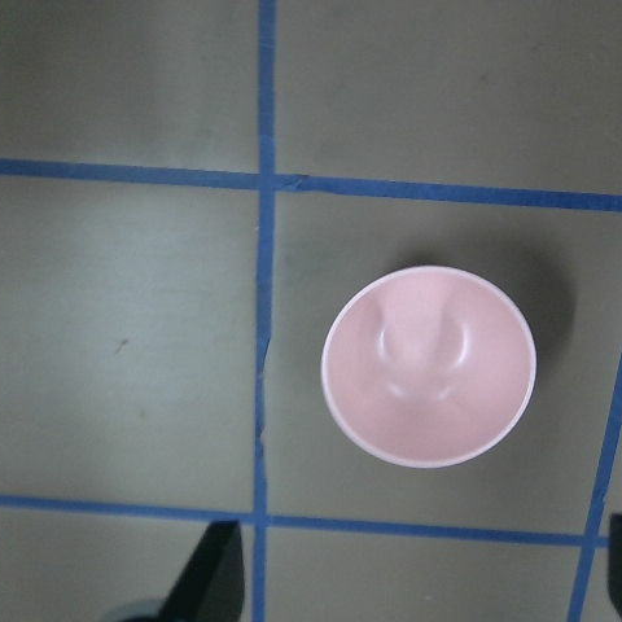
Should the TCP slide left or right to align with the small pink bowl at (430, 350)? Right.
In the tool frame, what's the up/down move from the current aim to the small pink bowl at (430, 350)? Target offset 0.9 centimetres up.
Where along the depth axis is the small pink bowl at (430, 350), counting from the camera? 39.0 centimetres from the camera.
